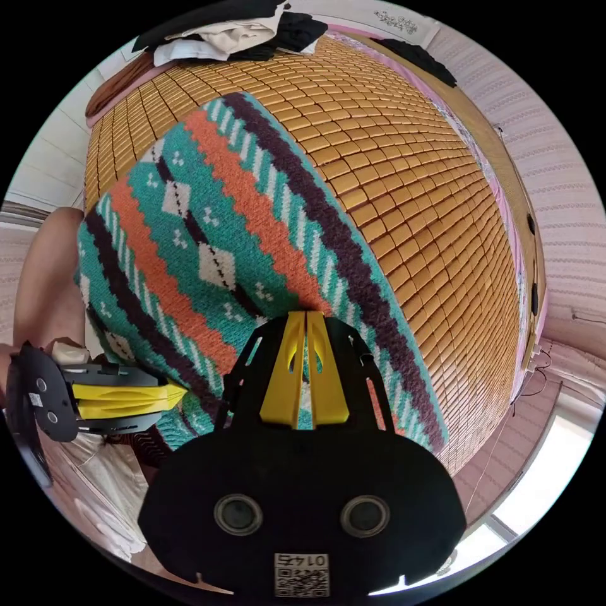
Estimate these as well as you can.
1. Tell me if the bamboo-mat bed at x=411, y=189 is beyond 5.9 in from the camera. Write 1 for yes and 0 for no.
1
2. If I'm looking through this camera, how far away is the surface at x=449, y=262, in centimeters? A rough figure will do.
21 cm.
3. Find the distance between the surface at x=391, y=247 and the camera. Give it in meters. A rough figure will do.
0.19 m.
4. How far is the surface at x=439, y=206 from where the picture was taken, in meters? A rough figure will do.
0.20 m.
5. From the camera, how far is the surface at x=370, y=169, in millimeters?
176 mm.
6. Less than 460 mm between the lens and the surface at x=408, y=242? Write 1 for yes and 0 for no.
1
